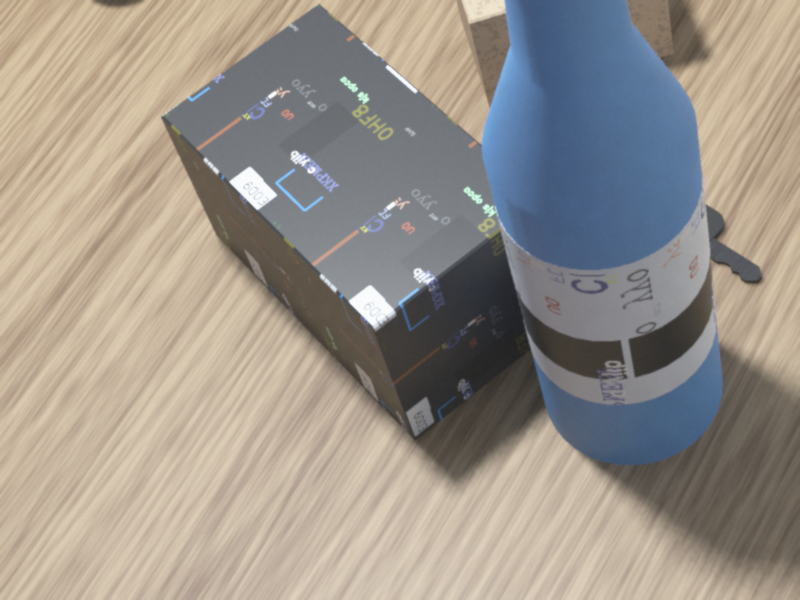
Input: The point at (587, 431) closer than 400 mm to the lens? (Y/N)
Output: N
Input: Estimate depth: the point at (421, 226). Use millimeters. A rough figure will do. Answer in a sentence.
Output: It's 600 mm away.
Input: How far do you reckon the point at (421, 226) is from the box near (358, 215)? Use millimeters. A rough figure will do. Tell me briefly.
Output: Best guess: 22 mm.
